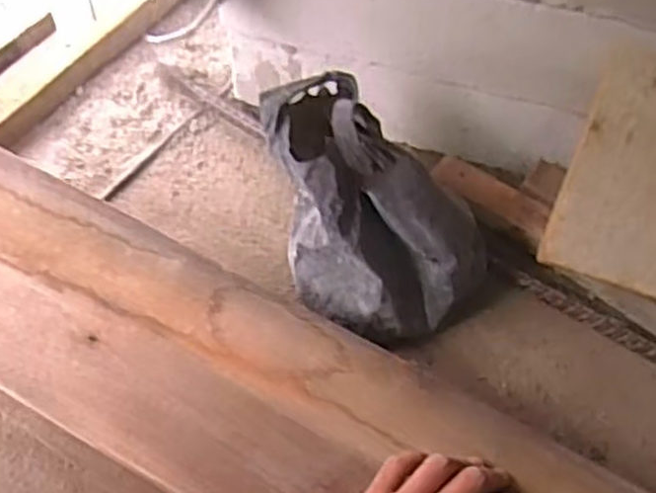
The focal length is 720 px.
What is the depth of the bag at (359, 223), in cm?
61.8
